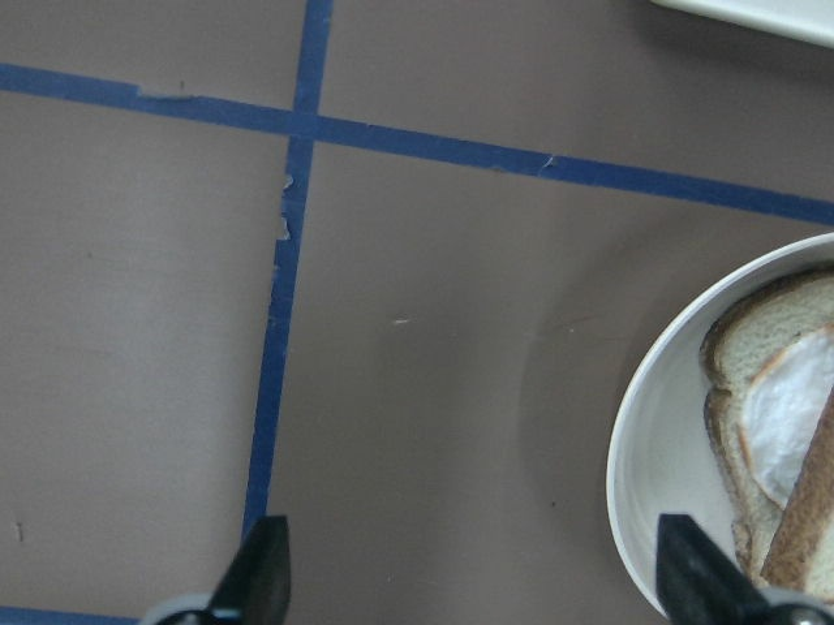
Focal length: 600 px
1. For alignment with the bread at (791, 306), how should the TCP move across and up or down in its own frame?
14.0 cm to the right and 5.1 cm up
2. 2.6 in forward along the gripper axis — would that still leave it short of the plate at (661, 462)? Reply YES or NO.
YES
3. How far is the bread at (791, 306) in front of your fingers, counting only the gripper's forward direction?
around 9.2 cm
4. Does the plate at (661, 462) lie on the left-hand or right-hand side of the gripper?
right
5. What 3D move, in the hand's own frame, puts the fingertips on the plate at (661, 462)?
9.7 cm to the right, 2.2 cm down and 11.1 cm forward
